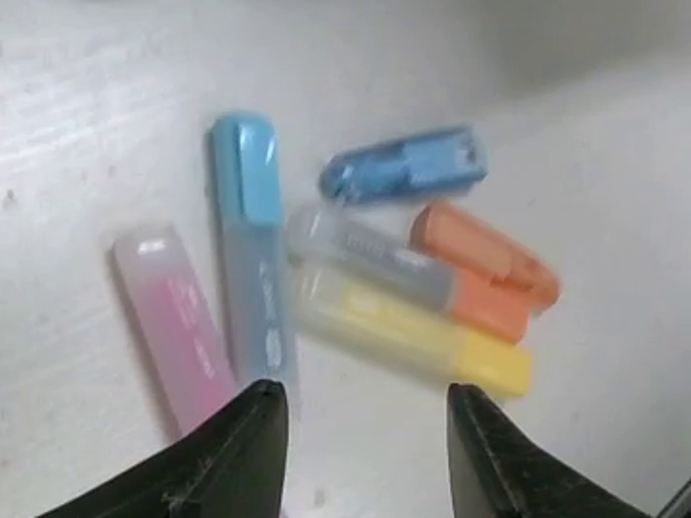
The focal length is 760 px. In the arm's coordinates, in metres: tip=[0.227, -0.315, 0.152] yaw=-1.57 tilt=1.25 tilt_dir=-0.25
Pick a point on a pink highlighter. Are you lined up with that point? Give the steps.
Pink highlighter: pixel (185, 347)
Spot straight below the gripper: (143, 454)
Gap right in the image ≈ 0.009 m
Gap up in the image ≈ 0.037 m
Image right, in the arm's axes = (cos(yaw), sin(yaw)) = (cos(-1.57), sin(-1.57)) = (0.001, -1.000)
Image up, in the arm's axes = (-sin(yaw), cos(yaw)) = (1.000, 0.001)
Move = gap right × image right + gap up × image up = 0.009 × (0.001, -1.000) + 0.037 × (1.000, 0.001) = (0.037, -0.009) m
Goal = tip + move = (0.227, -0.315) + (0.037, -0.009) = (0.264, -0.324) m
Distance to move = √(0.037² + (-0.009)²) = 0.038 m
Lined up (within 0.02 m)? 0.038 ≥ 0.02, so no
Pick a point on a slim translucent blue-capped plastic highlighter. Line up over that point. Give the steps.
Slim translucent blue-capped plastic highlighter: pixel (241, 139)
Spot straight below the gripper: (143, 454)
Gap right in the image ≈ 0.019 m
Gap up in the image ≈ 0.115 m
Image right, in the arm's axes = (cos(yaw), sin(yaw)) = (cos(-1.57), sin(-1.57)) = (0.001, -1.000)
Image up, in the arm's axes = (-sin(yaw), cos(yaw)) = (1.000, 0.001)
Move = gap right × image right + gap up × image up = 0.019 × (0.001, -1.000) + 0.115 × (1.000, 0.001) = (0.115, -0.019) m
Goal = tip + move = (0.227, -0.315) + (0.115, -0.019) = (0.342, -0.334) m
Distance to move = √(0.115² + (-0.019)²) = 0.117 m
Lined up before the move (within 0.02 m)? 0.117 ≥ 0.02, so no
